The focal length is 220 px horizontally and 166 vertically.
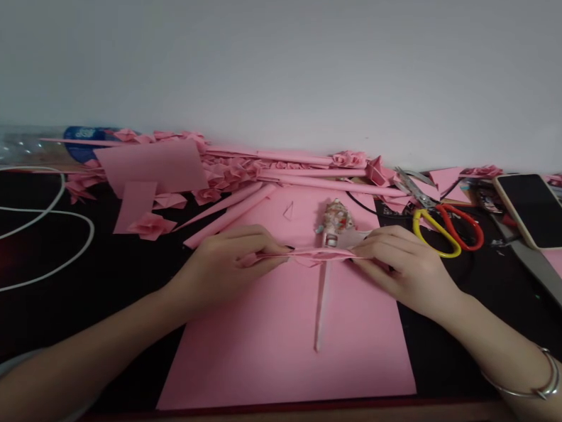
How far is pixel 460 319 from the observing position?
0.617 ft

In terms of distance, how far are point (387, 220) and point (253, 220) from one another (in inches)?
7.82

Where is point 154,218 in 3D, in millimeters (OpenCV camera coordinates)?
(-146, 10, 303)

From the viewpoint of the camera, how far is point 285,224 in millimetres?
318

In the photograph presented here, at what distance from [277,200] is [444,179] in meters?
0.309

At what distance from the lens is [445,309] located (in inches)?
7.41

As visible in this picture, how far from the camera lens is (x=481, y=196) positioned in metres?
0.346

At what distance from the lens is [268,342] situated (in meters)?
0.240

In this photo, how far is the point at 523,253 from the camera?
28.6cm

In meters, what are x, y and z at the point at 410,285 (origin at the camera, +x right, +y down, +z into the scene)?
(0.116, 0.089, 0.192)

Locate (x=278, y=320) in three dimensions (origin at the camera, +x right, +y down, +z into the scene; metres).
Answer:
(0.000, 0.148, 0.251)

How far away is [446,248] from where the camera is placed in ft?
0.969

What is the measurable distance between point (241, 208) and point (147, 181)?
12.6cm

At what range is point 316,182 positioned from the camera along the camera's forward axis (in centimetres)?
36.0

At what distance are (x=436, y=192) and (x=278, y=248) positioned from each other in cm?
31.2

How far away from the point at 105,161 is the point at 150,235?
0.459 ft

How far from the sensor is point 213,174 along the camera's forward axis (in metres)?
0.315
